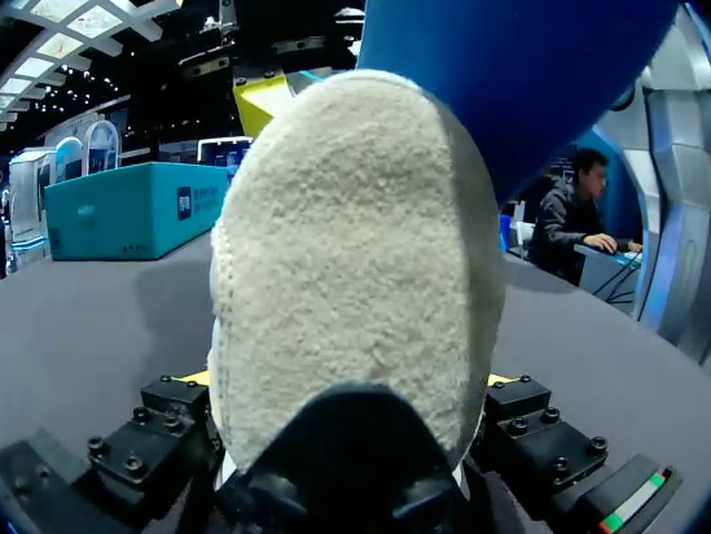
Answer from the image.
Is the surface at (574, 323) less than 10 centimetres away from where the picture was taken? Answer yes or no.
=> No.
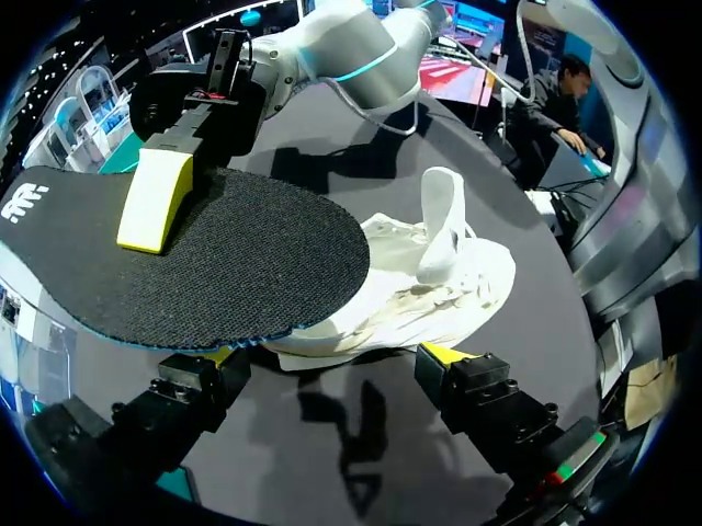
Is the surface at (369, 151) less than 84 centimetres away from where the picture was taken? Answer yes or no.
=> Yes.
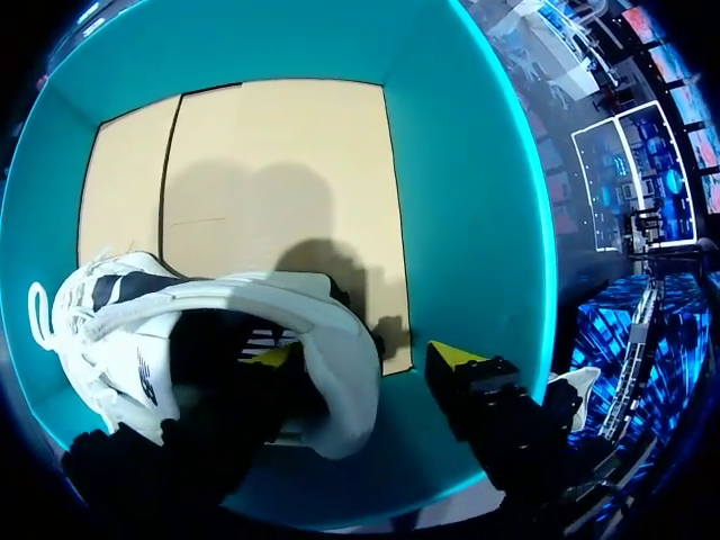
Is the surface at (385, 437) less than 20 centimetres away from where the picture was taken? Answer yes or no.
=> Yes.
